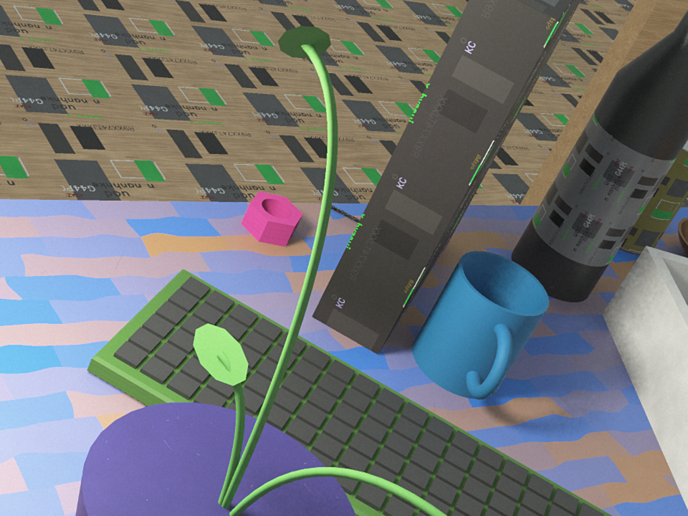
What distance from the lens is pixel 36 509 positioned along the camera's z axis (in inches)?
27.88

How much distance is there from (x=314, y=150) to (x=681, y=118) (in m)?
2.116

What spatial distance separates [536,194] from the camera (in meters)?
2.611

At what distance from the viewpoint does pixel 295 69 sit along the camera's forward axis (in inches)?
134.51

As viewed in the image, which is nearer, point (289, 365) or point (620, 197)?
point (289, 365)

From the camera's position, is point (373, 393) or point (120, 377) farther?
point (373, 393)

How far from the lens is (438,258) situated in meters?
1.077

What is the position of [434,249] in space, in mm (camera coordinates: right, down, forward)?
(62, -6, 896)

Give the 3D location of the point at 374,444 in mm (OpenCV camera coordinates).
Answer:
(19, 118, 837)

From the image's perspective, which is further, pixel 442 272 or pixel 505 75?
pixel 442 272

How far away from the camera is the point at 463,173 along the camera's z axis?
34.10 inches

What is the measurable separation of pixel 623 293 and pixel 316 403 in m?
0.363

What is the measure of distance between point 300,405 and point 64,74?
222.5 cm

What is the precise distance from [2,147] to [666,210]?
5.599ft

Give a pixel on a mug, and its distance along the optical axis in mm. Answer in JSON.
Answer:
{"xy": [478, 327], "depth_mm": 916}

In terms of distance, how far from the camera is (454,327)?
3.038 ft

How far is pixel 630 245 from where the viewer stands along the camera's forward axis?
1229 millimetres

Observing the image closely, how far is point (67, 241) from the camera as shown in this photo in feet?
2.980

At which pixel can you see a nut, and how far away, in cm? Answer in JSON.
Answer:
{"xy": [271, 218], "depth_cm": 99.7}
